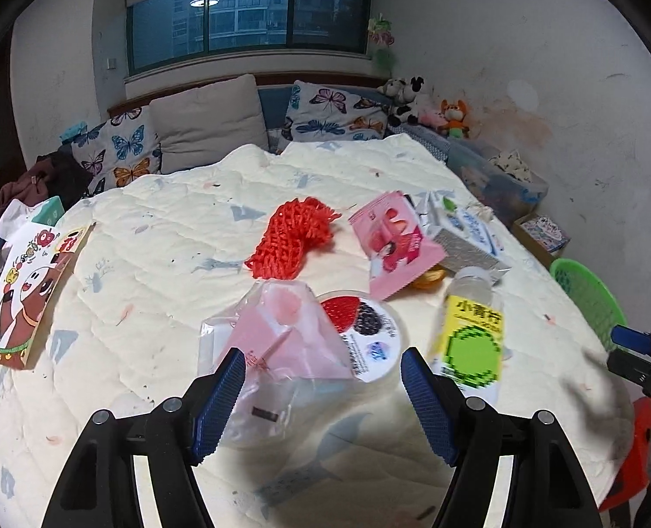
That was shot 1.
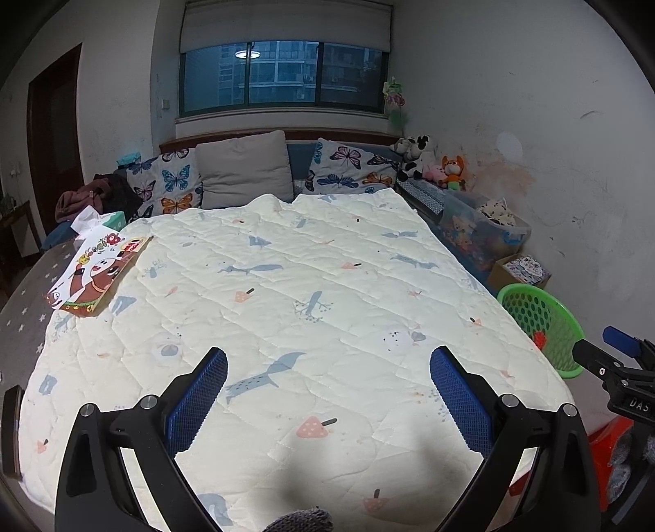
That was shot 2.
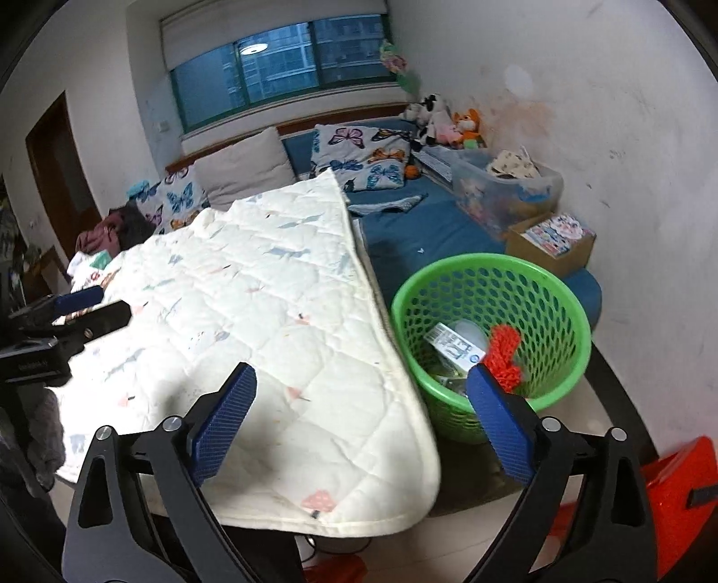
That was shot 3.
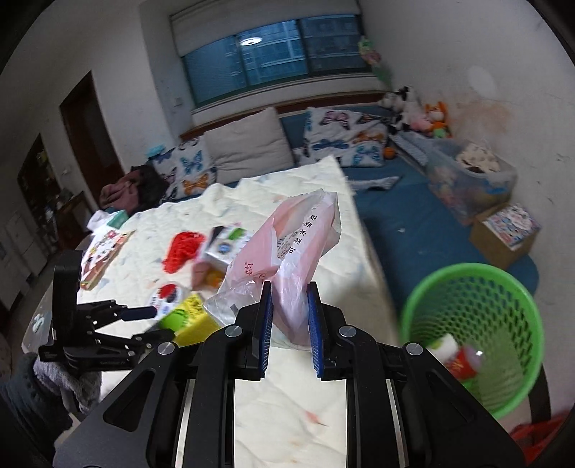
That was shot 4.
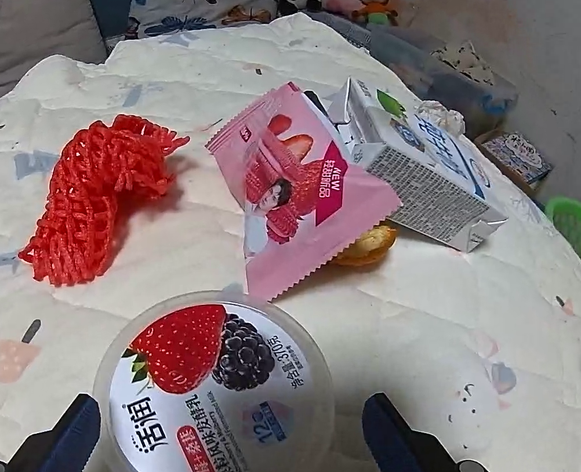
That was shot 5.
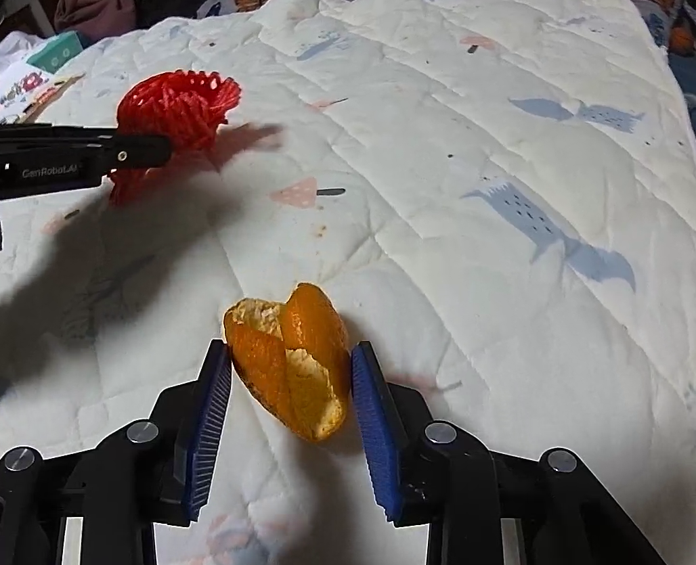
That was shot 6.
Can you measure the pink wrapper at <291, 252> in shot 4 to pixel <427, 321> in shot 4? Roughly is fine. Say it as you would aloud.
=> three hundred seventy-seven millimetres
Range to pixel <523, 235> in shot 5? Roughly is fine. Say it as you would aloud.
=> two hundred forty-three millimetres
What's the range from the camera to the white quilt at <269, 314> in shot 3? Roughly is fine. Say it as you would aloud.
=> three hundred twenty-seven millimetres
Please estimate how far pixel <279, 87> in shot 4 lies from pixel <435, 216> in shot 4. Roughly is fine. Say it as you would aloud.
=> one thousand nine hundred fifty millimetres
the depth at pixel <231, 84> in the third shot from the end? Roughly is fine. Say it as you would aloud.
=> two thousand twenty-eight millimetres
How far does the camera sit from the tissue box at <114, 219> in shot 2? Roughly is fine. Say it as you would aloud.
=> four hundred seventy-one millimetres
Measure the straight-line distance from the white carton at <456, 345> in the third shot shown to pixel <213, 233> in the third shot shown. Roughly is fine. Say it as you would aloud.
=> five hundred fifty-four millimetres
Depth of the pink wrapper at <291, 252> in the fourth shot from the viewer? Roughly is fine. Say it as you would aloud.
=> one hundred thirty millimetres
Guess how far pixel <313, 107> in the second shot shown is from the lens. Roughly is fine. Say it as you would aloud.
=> two thousand twenty-seven millimetres
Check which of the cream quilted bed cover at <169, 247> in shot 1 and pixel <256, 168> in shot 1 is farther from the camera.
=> pixel <256, 168> in shot 1
